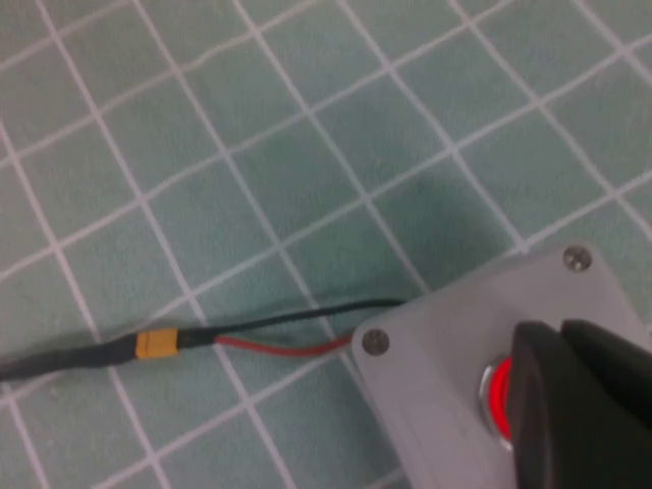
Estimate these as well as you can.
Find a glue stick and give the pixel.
not in the image
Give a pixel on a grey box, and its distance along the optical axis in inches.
(438, 317), 6.3 inches
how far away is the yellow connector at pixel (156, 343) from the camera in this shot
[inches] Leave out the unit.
9.1
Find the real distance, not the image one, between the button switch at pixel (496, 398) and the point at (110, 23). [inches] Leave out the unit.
9.1
